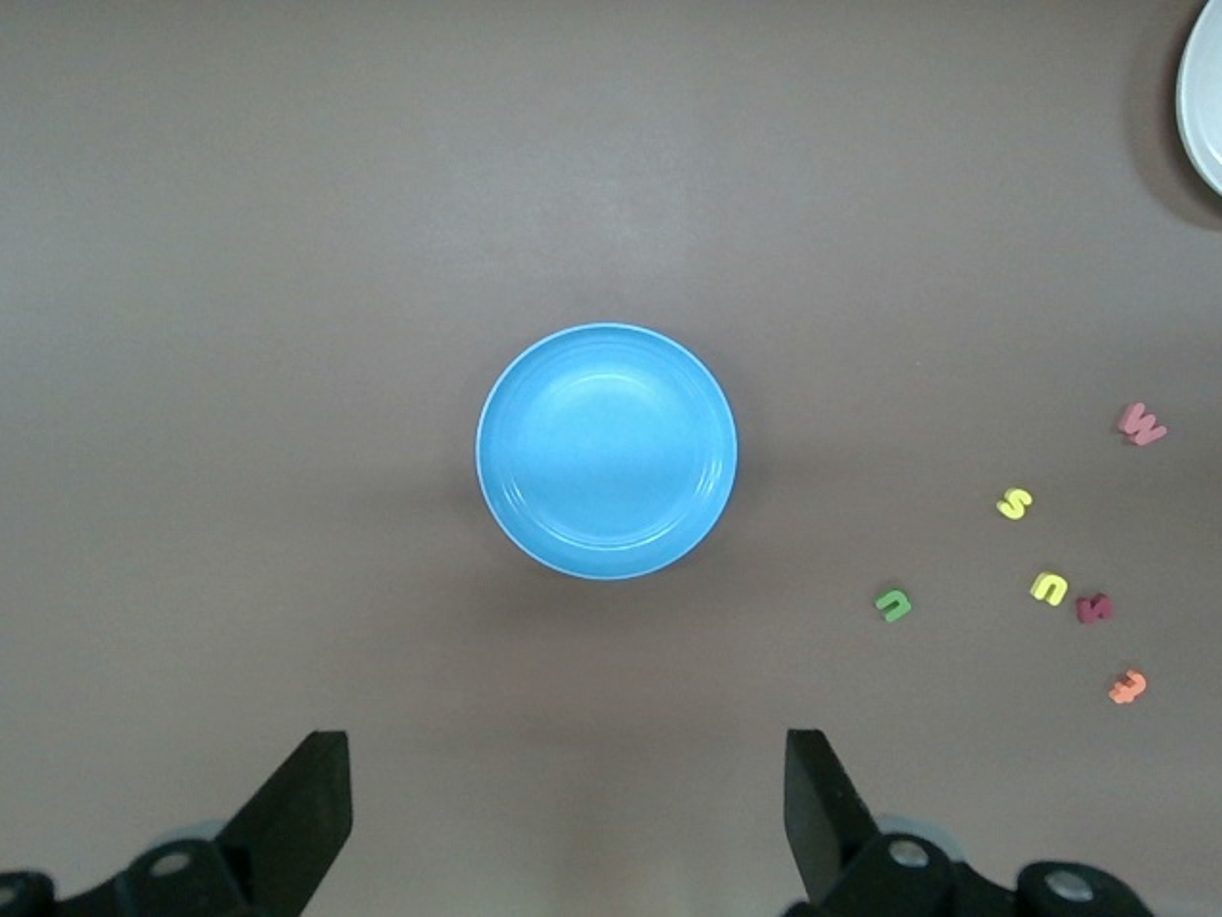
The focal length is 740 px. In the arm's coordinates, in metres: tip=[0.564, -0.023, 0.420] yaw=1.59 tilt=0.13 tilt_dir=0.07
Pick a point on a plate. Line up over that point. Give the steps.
Plate: pixel (608, 451)
Where the gripper would land: (600, 428)
Offset right in the image ≈ 0.006 m
Offset up in the image ≈ -0.019 m
Image right, in the arm's axes = (cos(yaw), sin(yaw)) = (cos(1.59), sin(1.59)) = (-0.019, 1.000)
Image up, in the arm's axes = (-sin(yaw), cos(yaw)) = (-1.000, -0.019)
Move = offset right * image right + offset up * image up = 0.006 * (-0.019, 1.000) + (-0.019) * (-1.000, -0.019) = (0.019, 0.006) m
Goal = tip + move = (0.564, -0.023) + (0.019, 0.006) = (0.583, -0.017) m
Length of the move = sqrt(0.019^2 + 0.006^2) = 0.01992 m
Lined up before the move (within 0.02 m)? 0.01992 < 0.02, so yes
